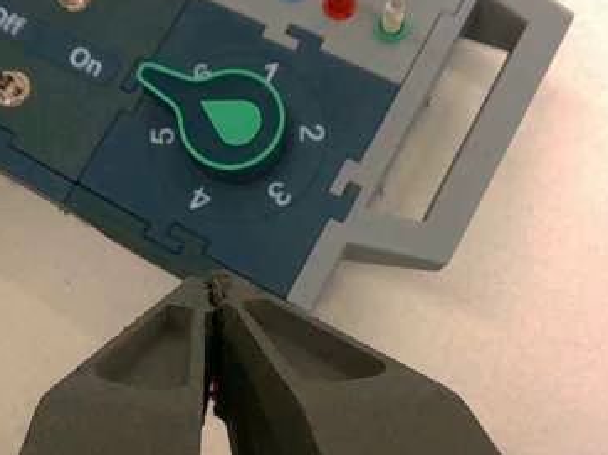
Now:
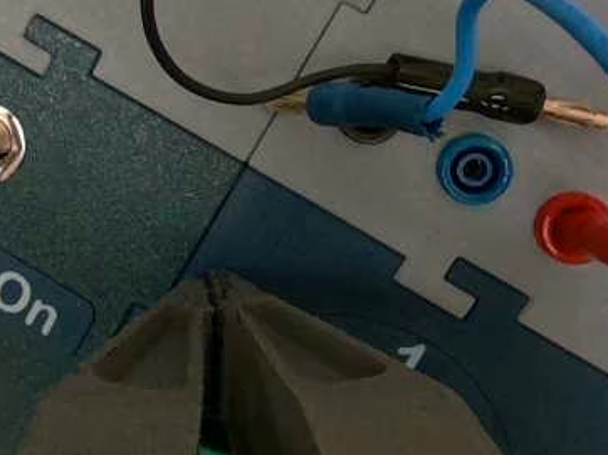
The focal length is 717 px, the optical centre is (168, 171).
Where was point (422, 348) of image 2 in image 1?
[275, 65]
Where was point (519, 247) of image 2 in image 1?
[317, 16]
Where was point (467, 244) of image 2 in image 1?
[294, 16]
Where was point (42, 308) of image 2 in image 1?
[94, 63]
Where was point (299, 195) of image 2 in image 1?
[217, 4]
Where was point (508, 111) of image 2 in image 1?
out of view
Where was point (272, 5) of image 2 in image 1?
out of view
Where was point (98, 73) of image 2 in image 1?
out of view
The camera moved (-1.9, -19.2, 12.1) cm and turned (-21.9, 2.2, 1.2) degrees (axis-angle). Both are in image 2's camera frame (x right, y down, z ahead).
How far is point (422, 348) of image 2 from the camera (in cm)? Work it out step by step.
Match in image 1: (275, 65)
Lens distortion: small
With the camera's turn undone = (275, 65) rotated by (21.9, -2.2, -1.2) degrees = (254, -249)
Parallax in y = -249 - 348 = -597 px
Pixels from centre = -249 - 171 = -420 px
Depth = (focal length × move down - pixels from centre × move ahead) / parallax = (717 × (-19.2) - (-420) × 12.1) / (-597) = (-13766.4 - (-5082)) / (-597) = -8684.4 / (-597) = 14.5 cm
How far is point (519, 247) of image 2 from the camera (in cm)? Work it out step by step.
Match in image 1: (317, 16)
Lens distortion: small
With the camera's turn undone = (317, 16) rotated by (21.9, -2.2, -1.2) degrees = (305, -315)
Parallax in y = -315 - 247 = -562 px
Pixels from centre = -315 - 171 = -486 px
Depth = (focal length × move down - pixels from centre × move ahead) / parallax = (717 × (-19.2) - (-486) × 12.1) / (-562) = (-13766.4 - (-5880.6)) / (-562) = -7885.8 / (-562) = 14.0 cm
